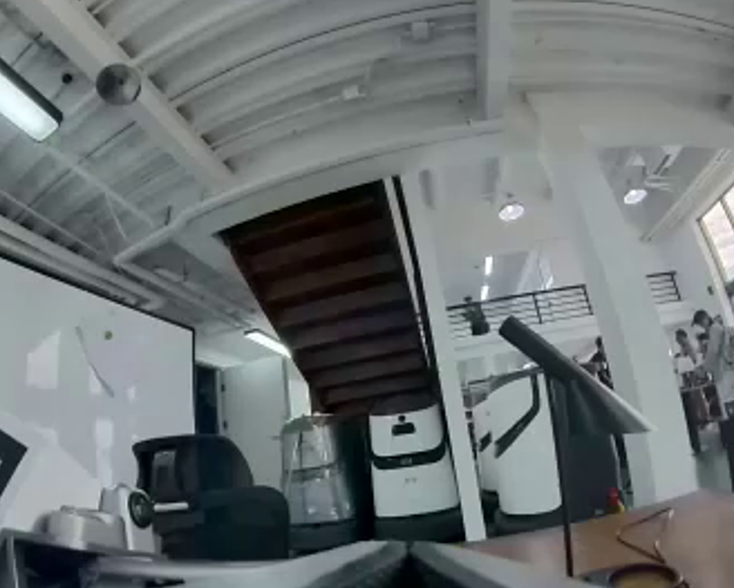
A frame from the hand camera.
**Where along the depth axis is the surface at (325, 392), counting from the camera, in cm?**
349 centimetres

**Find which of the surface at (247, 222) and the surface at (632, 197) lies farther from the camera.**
the surface at (632, 197)

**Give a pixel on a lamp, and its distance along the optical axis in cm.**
(569, 383), 49 centimetres

